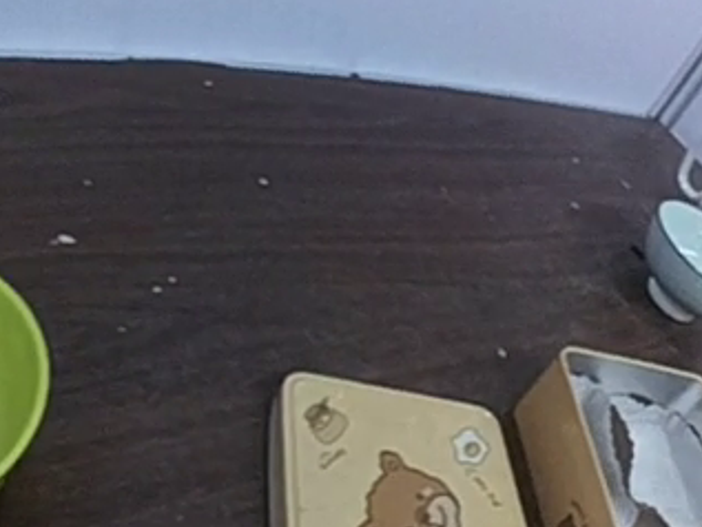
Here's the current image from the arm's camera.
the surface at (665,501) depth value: 14.7 in
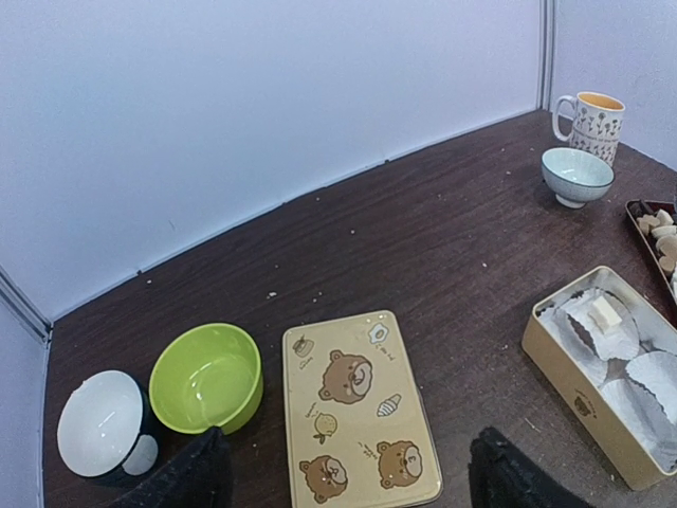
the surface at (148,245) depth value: 19.9 in
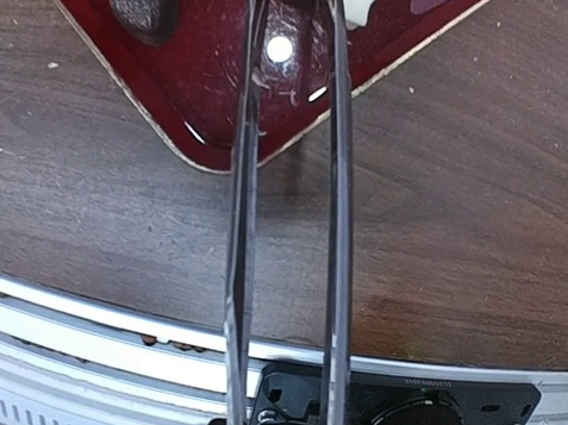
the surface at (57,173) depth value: 7.2 in
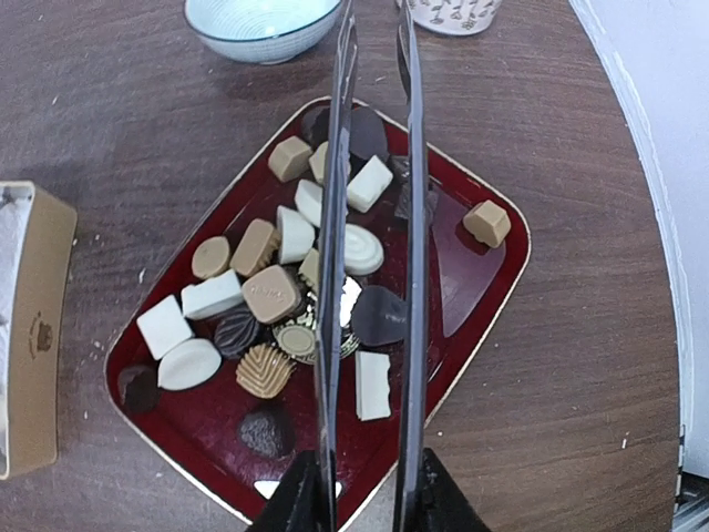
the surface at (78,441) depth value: 7.3 in
